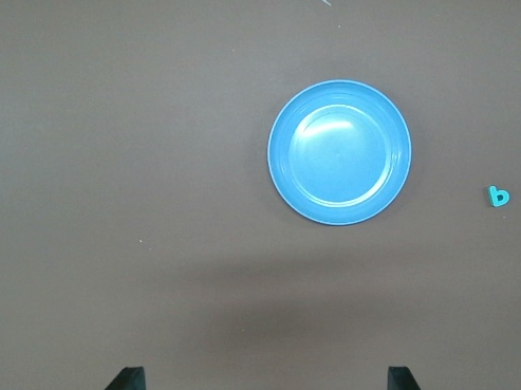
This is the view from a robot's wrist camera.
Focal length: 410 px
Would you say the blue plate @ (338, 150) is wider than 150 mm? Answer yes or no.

Yes

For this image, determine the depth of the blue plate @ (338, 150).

Roughly 57.6 cm

